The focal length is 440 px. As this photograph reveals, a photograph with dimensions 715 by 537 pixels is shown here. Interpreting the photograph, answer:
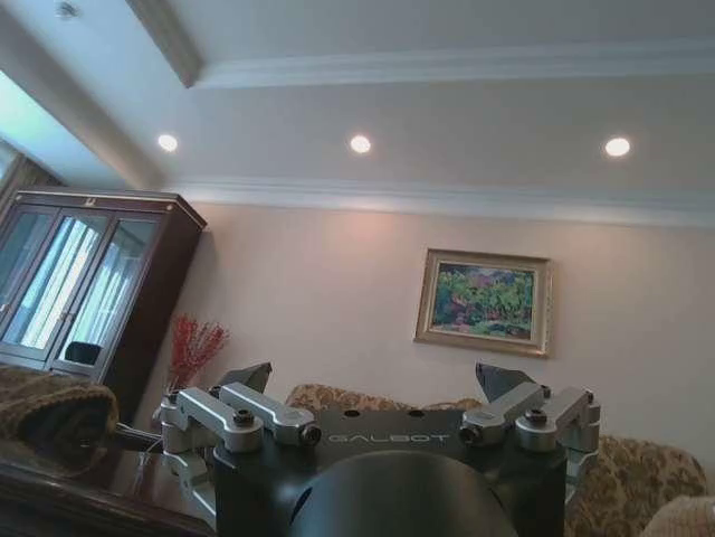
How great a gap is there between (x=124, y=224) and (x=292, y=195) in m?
1.242

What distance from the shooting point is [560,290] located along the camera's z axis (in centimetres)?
269.3

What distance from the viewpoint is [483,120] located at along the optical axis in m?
2.510

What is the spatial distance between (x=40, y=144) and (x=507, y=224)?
11.627ft

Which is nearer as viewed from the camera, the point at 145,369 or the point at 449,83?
the point at 449,83

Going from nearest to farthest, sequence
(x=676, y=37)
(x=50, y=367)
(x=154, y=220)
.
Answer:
(x=676, y=37)
(x=50, y=367)
(x=154, y=220)

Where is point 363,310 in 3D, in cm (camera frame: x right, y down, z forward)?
(6.8, 25.8, 291.2)

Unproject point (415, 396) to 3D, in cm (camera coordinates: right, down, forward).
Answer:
(36.4, 74.1, 259.2)

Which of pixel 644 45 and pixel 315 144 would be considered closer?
pixel 644 45

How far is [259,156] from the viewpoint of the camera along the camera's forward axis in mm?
3261

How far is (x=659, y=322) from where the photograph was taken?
2489 millimetres

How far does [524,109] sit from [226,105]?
5.970 feet

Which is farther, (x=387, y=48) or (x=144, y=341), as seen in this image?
(x=144, y=341)

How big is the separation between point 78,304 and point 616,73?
3419mm

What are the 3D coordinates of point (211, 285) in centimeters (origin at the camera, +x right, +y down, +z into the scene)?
(-105.3, 10.7, 325.0)

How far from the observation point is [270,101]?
2.706 metres

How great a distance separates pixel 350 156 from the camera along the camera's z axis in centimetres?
305.0

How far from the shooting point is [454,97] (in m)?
2.395

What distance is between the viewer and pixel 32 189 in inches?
135.88

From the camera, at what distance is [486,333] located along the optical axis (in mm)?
2667

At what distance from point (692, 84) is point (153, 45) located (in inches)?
109.99

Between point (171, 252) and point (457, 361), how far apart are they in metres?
2.108

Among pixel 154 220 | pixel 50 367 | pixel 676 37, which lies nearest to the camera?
pixel 676 37
